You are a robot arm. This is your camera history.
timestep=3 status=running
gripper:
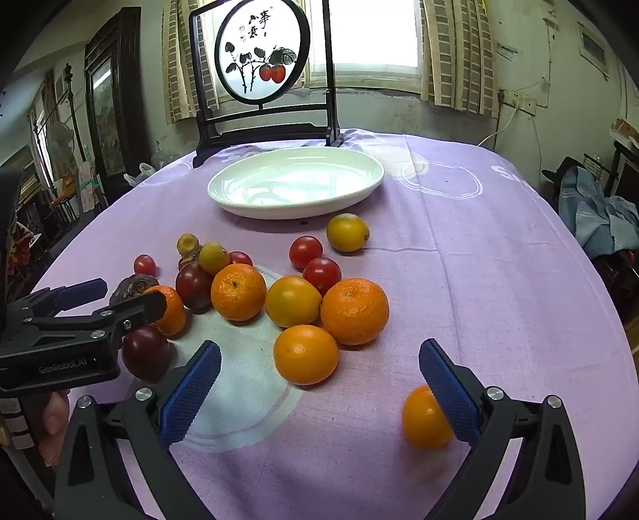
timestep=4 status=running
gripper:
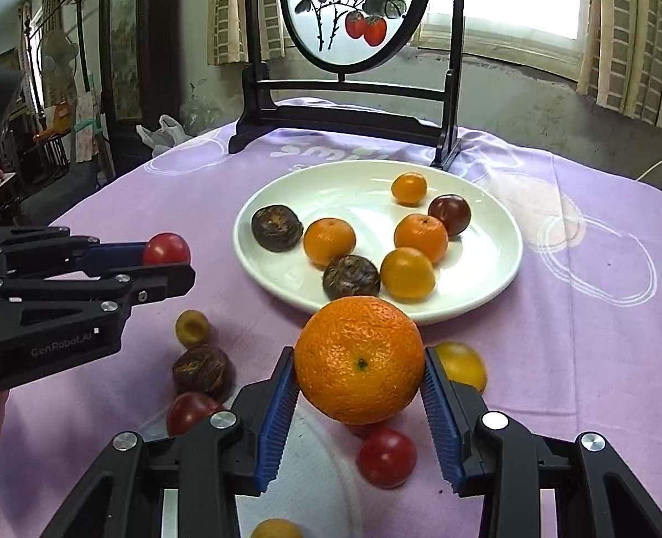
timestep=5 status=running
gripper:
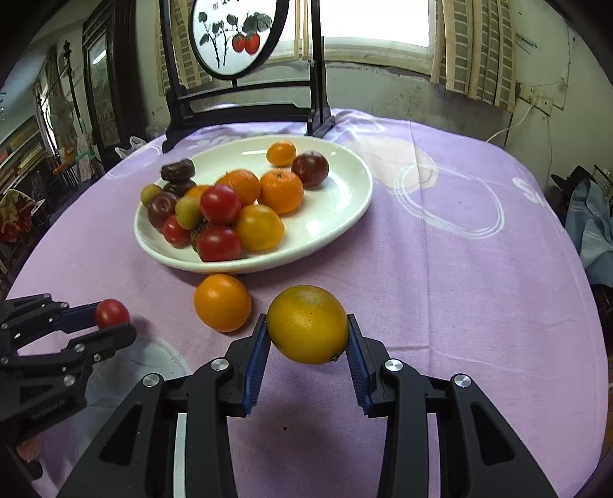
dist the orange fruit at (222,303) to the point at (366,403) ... 10 cm
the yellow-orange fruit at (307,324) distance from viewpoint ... 10 cm
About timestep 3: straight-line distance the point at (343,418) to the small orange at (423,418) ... 5 cm
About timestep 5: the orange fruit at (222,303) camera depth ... 13 cm
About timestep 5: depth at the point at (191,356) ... 14 cm
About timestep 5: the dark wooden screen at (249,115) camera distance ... 39 cm
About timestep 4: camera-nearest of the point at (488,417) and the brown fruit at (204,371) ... the point at (488,417)
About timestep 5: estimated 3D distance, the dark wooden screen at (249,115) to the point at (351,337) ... 45 cm
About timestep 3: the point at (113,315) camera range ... 9 cm
